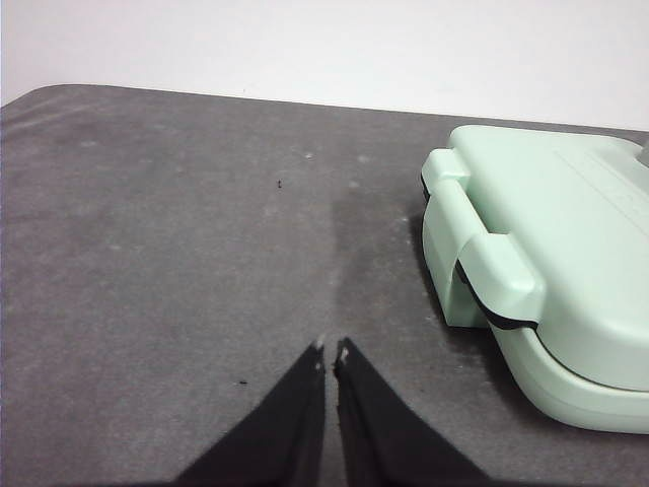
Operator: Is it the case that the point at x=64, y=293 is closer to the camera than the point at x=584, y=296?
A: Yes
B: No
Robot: B
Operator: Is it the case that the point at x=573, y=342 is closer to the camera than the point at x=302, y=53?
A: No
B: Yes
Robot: B
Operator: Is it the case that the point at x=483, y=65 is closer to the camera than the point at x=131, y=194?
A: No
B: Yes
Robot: A
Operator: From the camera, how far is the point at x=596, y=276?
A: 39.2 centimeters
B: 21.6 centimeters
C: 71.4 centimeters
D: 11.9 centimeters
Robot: B
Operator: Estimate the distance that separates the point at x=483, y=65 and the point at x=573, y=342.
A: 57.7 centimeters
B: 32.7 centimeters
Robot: A
